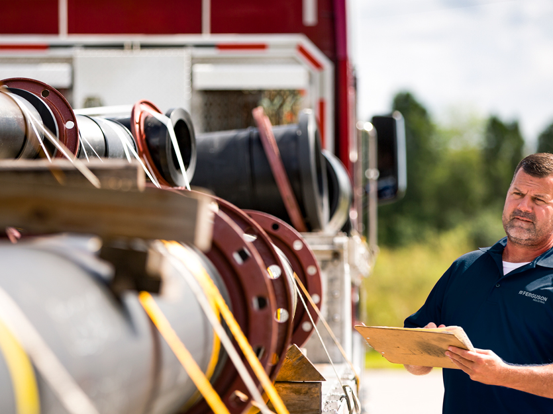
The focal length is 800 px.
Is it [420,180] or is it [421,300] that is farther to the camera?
[420,180]

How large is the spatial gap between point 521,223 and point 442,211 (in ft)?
157

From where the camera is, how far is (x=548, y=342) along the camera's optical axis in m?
2.85

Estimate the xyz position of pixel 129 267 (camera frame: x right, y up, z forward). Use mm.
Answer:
(-264, -109, 1428)

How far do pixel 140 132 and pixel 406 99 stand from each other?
173ft

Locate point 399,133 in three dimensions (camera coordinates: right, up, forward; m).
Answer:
(1.08, 0.64, 7.12)

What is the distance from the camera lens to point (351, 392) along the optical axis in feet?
9.17

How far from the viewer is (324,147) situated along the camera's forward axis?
5.51 metres

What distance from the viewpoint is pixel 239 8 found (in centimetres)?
557

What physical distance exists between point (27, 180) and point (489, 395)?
6.44 ft

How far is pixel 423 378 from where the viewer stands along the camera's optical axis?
13103 millimetres

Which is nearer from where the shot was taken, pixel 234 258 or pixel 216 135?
pixel 234 258

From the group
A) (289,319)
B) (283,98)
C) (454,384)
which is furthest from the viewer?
(283,98)

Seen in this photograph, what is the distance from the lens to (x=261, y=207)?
4.34 metres

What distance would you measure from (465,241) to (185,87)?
3078cm

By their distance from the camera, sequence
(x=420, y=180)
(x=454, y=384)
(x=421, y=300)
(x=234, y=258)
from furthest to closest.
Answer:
(x=420, y=180) > (x=421, y=300) > (x=454, y=384) > (x=234, y=258)

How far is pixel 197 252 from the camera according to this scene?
6.75ft

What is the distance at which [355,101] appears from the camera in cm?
709

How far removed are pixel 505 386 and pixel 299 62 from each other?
325cm

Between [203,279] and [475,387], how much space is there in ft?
4.78

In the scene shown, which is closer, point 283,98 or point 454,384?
point 454,384

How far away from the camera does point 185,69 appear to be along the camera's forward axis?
542 cm

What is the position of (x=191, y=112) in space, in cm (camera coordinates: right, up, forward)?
(-58, 64, 549)
